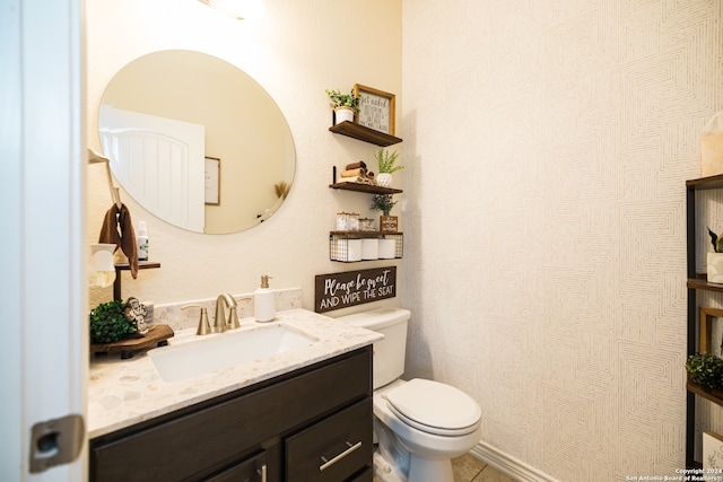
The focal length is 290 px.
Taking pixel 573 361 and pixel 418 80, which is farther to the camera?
pixel 418 80

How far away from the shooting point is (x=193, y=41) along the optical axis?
1.14m

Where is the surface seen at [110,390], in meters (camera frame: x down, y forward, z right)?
(0.35, 0.67, -0.59)

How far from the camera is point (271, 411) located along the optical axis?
2.49 ft

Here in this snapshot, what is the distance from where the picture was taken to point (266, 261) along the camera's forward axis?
52.4 inches

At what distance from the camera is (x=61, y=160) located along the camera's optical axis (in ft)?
1.13

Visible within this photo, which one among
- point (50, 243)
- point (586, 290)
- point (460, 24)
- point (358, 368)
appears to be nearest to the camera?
point (50, 243)

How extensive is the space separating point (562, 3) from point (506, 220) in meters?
0.99

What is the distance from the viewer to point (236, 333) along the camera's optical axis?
107 centimetres

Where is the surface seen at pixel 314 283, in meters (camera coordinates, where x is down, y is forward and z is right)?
(0.23, 1.51, -0.25)

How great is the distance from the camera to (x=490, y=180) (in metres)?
1.52

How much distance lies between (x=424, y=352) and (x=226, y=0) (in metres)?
2.05

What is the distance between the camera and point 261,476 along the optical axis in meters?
0.73

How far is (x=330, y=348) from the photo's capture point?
0.92m

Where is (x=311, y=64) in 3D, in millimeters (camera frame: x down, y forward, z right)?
(-914, 1483, -261)

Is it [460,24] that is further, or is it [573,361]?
[460,24]

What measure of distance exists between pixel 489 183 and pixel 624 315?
801 mm

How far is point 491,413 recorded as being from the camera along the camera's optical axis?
152 cm

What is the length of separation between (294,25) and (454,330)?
6.01 feet

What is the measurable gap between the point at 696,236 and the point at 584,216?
1.07 feet

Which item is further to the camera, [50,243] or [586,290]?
[586,290]

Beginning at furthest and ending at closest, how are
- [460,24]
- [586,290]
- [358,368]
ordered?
[460,24] > [586,290] > [358,368]

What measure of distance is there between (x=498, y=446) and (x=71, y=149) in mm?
1958
